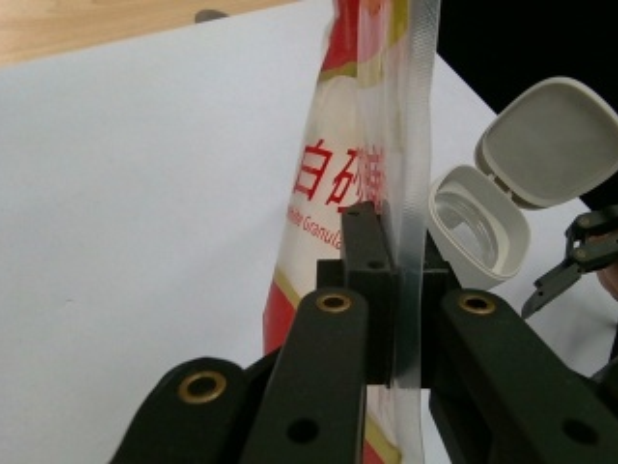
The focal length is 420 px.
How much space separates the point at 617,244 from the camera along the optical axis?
24.6 centimetres

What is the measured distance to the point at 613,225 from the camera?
0.837ft

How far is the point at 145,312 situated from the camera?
252mm

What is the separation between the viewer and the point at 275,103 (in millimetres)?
378

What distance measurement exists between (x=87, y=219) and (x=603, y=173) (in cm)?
31.8

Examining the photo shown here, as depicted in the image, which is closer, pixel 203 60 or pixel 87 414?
pixel 87 414

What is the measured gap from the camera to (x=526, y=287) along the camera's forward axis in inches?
15.69

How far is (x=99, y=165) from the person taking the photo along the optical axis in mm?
284

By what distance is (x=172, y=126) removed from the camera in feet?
1.059

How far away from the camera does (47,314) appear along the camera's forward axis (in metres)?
0.232

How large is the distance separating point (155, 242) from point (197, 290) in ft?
0.136

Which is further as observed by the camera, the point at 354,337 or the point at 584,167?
the point at 584,167

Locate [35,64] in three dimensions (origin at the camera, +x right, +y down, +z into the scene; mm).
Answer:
(-188, -116, 301)

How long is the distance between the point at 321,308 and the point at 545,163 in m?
0.253

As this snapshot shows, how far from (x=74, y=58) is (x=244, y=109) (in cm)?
12.6

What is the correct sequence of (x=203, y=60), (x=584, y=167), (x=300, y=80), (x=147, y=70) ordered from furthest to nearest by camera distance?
(x=300, y=80) > (x=203, y=60) > (x=147, y=70) > (x=584, y=167)

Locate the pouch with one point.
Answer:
(352, 145)

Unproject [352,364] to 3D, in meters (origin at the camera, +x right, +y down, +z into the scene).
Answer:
(0.006, 0.019, 0.061)
